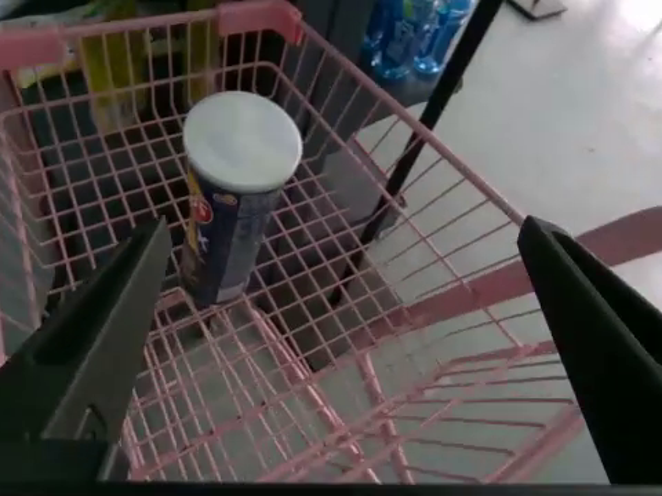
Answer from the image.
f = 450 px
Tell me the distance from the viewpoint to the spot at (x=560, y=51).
2.15 meters

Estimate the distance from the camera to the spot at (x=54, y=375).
0.07 meters

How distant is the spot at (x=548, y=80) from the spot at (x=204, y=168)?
2.15 meters

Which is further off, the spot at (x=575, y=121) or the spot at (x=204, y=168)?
the spot at (x=575, y=121)

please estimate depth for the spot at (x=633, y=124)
1.99 meters

